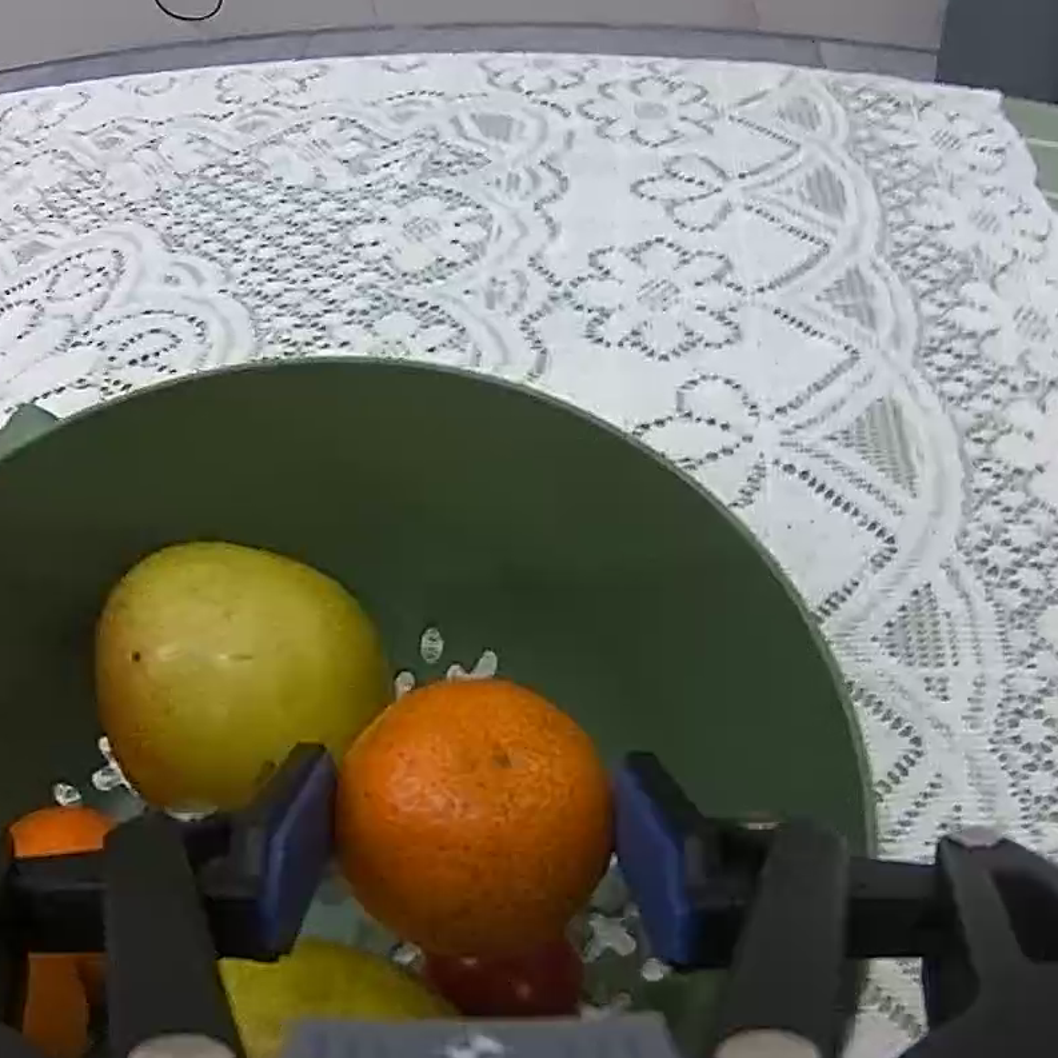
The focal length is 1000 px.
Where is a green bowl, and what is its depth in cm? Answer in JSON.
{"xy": [474, 507], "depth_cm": 21.1}
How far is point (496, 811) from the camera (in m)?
0.133
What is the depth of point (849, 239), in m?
0.357
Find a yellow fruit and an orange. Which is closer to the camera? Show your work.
Yellow fruit: pixel (228, 658), depth ≈ 19.1 cm
Orange: pixel (474, 795), depth ≈ 13.4 cm
Depths: 13.4 < 19.1
Closer to the camera: orange
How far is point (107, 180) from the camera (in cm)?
43.1
